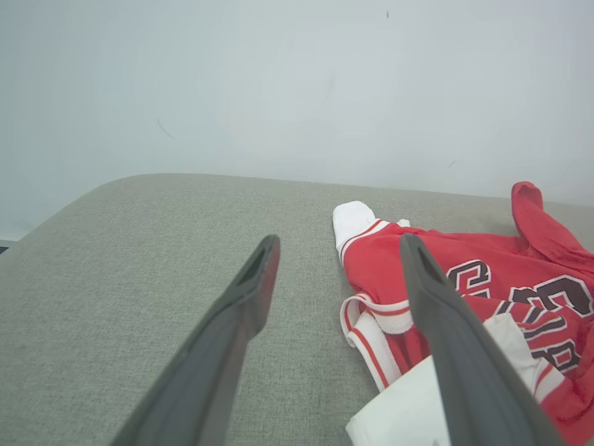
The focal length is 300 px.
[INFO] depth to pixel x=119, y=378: 0.200m
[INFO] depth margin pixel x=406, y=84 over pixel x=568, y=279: 0.279m
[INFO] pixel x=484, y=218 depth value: 0.363m
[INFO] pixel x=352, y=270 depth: 0.235m
